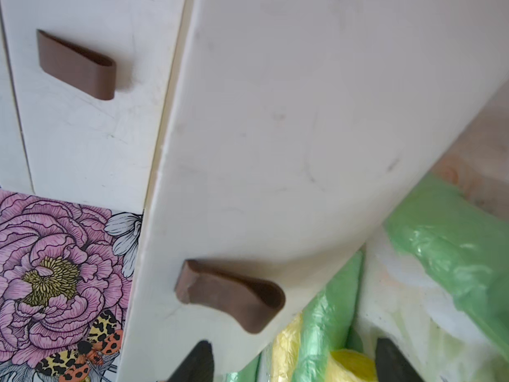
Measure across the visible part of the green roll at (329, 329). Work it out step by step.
True span ≈ 3.3 cm
Edge pixels: (302, 321), (347, 335)
Span in the image = √((347 − 302)² + (335 − 321)²) = 47 px
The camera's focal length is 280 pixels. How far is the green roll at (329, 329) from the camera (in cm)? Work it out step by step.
Depth = focal length × true span / span in the image = 280 × 3.3 / 47 = 19.7 cm
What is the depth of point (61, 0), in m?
0.14
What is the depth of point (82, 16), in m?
0.15
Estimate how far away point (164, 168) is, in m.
0.07
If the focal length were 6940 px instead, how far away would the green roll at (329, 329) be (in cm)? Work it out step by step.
Depth = focal length × true span / span in the image = 6940 × 3.3 / 47 = 487.3 cm
